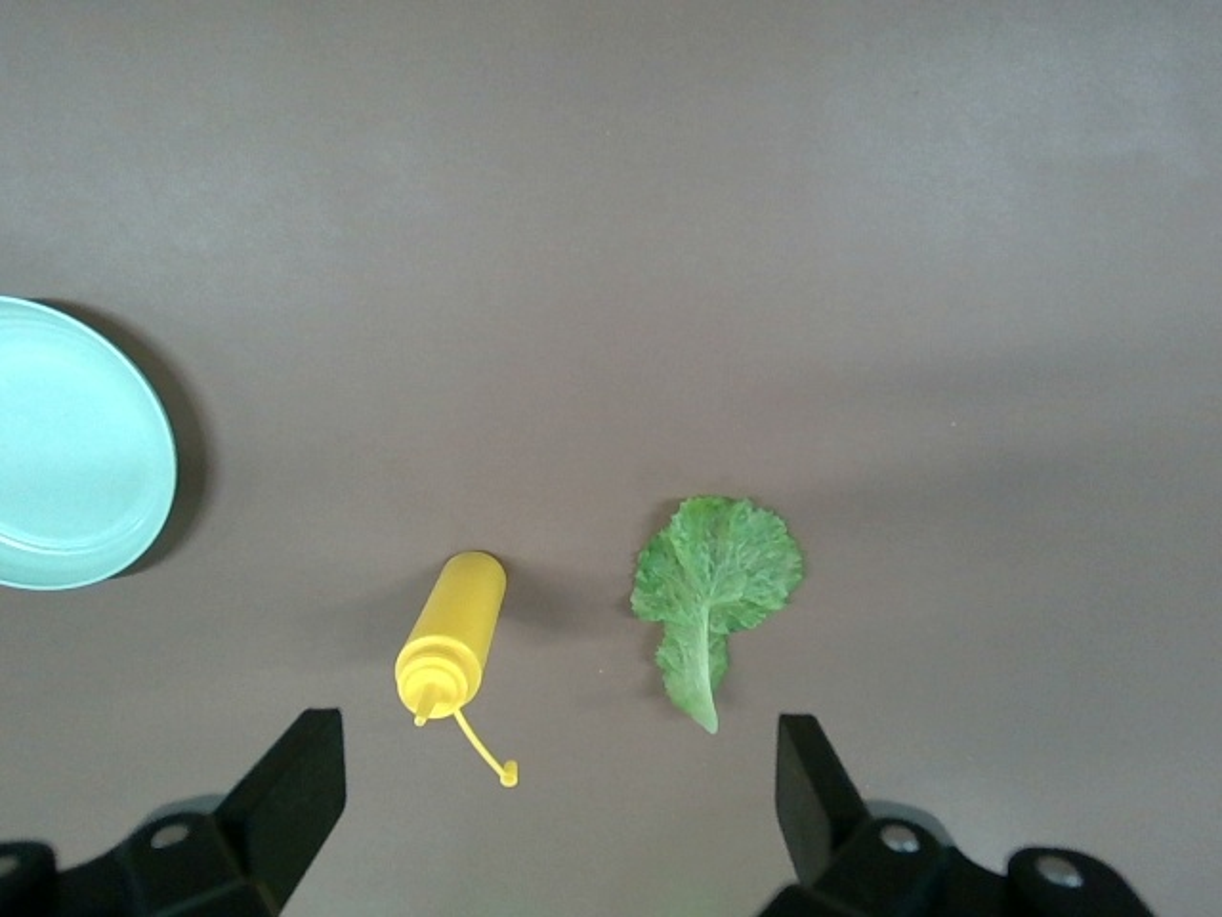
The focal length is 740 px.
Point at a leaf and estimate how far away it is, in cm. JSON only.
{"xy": [722, 568], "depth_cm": 52.3}
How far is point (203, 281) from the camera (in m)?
0.479
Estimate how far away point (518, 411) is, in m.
0.508
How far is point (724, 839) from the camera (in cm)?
60.6
